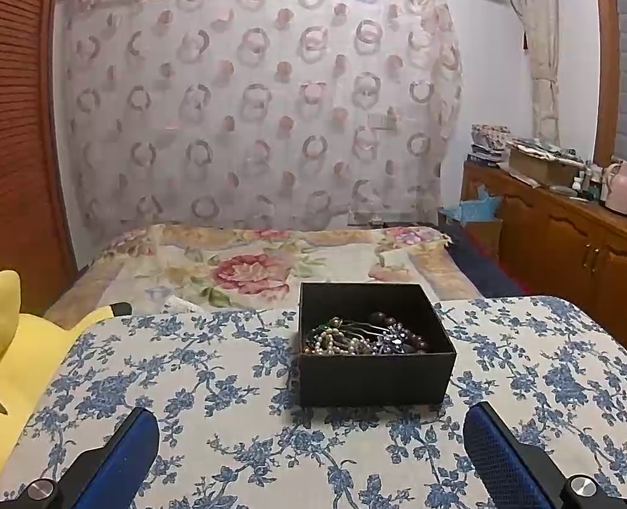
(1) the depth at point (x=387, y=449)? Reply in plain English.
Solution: The camera is separated from point (x=387, y=449) by 25.9 cm.
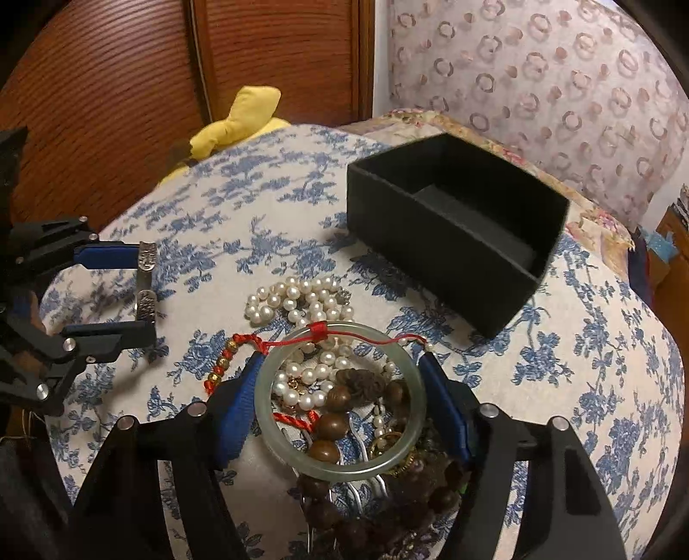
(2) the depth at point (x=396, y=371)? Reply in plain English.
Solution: The camera is separated from point (x=396, y=371) by 13.4 cm.
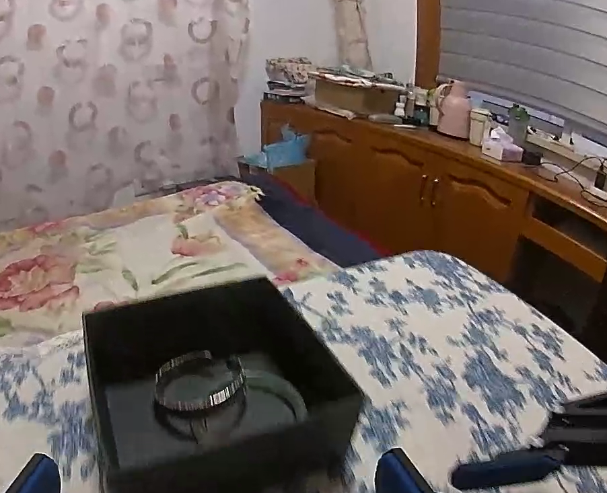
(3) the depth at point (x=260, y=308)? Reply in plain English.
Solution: The camera is separated from point (x=260, y=308) by 28.9 cm.
